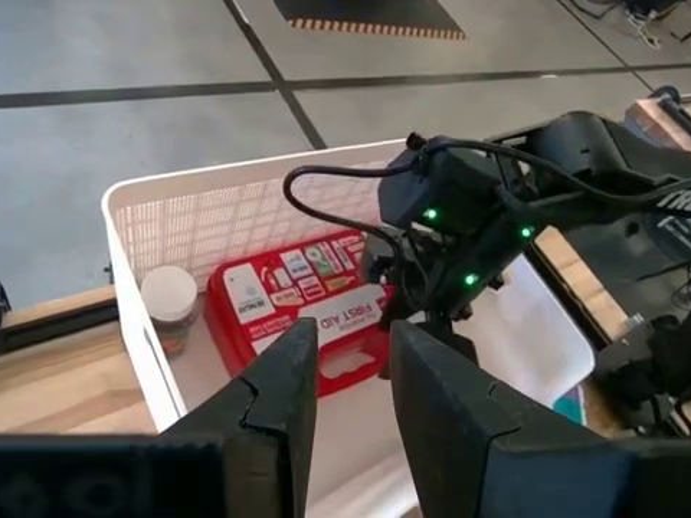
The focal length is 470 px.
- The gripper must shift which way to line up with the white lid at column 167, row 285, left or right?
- left
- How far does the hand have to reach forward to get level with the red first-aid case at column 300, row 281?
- approx. 38.8 centimetres
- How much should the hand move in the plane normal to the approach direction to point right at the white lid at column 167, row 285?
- left 14.9 centimetres, then down 11.1 centimetres
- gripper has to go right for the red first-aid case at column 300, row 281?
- no
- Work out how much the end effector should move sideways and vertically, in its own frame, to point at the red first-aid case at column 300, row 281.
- left 3.0 centimetres, then down 14.2 centimetres
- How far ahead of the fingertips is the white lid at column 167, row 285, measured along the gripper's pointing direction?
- approx. 30.2 centimetres
